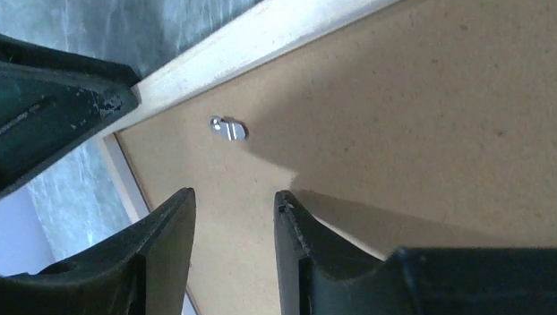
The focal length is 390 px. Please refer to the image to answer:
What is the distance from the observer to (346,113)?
12.6cm

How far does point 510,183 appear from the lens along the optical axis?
0.339 ft

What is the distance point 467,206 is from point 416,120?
28 millimetres

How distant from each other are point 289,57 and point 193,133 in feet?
0.242

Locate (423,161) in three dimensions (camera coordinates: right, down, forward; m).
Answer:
(0.042, 0.001, 0.116)

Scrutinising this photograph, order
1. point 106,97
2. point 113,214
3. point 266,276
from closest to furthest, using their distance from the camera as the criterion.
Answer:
point 106,97 → point 266,276 → point 113,214

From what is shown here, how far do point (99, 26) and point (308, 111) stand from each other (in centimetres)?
15.7

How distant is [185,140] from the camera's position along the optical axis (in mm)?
192

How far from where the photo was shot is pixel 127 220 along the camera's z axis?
308 mm

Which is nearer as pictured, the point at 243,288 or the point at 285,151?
the point at 285,151

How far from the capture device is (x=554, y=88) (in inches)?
3.52

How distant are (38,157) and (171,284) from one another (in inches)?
4.35

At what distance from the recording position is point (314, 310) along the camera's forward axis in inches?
2.43

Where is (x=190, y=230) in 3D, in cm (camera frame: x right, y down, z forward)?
(-3.2, 2.6, 13.8)

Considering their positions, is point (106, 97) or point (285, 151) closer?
point (285, 151)

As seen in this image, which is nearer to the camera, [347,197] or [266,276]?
[347,197]

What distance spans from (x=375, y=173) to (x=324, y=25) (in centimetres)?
5.0

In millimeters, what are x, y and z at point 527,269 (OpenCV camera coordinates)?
(21, 10, 35)

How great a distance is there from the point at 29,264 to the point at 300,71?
595mm

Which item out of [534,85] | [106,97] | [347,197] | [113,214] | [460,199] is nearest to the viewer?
[534,85]

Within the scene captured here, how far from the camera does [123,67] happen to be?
0.681 ft

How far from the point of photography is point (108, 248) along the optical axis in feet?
0.279

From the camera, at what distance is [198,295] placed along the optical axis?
0.253 meters
